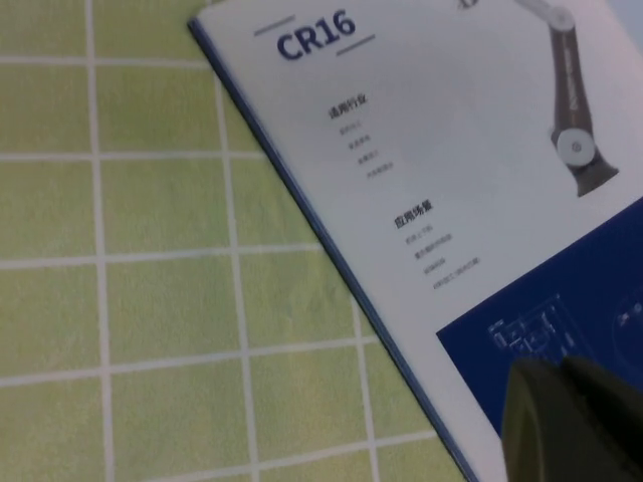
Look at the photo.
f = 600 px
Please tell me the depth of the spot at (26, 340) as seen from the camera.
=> 210 mm
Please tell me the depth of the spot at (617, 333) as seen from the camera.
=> 286 mm
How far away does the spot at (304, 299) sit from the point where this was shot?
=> 243 mm
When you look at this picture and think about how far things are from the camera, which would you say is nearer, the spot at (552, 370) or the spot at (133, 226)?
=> the spot at (552, 370)
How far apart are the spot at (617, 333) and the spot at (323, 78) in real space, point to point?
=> 180 mm
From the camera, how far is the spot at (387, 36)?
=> 285 mm
